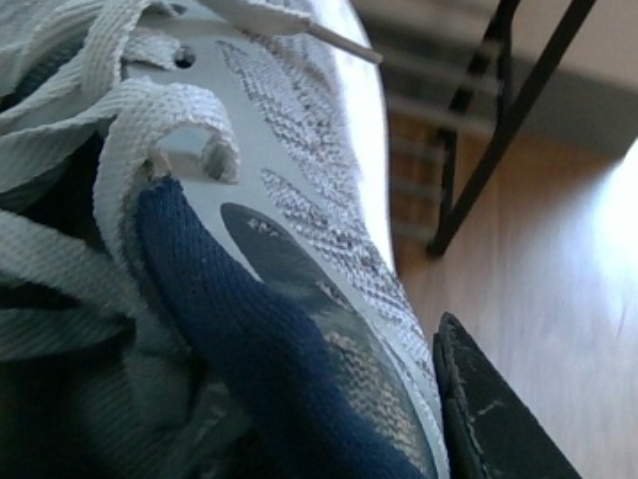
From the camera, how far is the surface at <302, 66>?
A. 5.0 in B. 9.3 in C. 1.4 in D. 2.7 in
A
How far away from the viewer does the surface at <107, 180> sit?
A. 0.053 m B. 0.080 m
B
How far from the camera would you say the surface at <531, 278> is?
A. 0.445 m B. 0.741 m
B
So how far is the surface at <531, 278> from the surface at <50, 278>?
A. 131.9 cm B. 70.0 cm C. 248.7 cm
B
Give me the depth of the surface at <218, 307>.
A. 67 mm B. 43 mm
A
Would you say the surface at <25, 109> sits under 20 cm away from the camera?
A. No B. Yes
B
